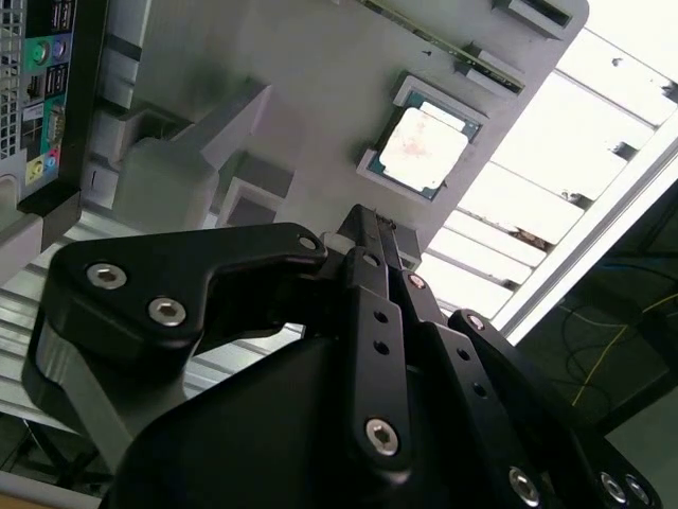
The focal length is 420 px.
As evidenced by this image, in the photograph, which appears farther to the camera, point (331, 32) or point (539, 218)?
point (539, 218)

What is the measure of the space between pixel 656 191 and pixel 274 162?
0.840 feet

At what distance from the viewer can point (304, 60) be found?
24.2 centimetres

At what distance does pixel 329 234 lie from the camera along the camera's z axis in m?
0.144

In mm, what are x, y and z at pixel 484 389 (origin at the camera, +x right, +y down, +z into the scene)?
(30, 29, 86)

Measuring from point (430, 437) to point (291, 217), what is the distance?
231 mm

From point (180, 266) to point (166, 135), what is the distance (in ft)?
0.672

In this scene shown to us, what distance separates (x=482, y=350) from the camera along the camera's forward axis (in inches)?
4.38

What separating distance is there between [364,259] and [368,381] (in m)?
0.059

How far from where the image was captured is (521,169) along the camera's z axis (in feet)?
0.908

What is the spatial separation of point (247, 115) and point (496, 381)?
179 mm

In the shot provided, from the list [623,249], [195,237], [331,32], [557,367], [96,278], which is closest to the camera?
[96,278]

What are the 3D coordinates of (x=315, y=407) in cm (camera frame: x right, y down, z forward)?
(-0.4, 2.7, 7.4)

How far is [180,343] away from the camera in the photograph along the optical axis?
0.227ft

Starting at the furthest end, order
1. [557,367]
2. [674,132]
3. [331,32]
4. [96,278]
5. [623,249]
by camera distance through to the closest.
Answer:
[557,367] → [623,249] → [674,132] → [331,32] → [96,278]

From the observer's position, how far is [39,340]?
3.00 inches

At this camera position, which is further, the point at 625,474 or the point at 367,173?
the point at 367,173

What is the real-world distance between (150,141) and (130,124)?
118 mm

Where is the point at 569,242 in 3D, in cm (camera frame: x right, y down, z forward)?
(16.9, -0.7, 30.3)

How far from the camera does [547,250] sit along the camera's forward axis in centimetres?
31.2

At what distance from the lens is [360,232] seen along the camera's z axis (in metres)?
0.149

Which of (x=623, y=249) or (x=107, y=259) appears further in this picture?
(x=623, y=249)

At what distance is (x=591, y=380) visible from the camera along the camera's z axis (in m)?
1.507
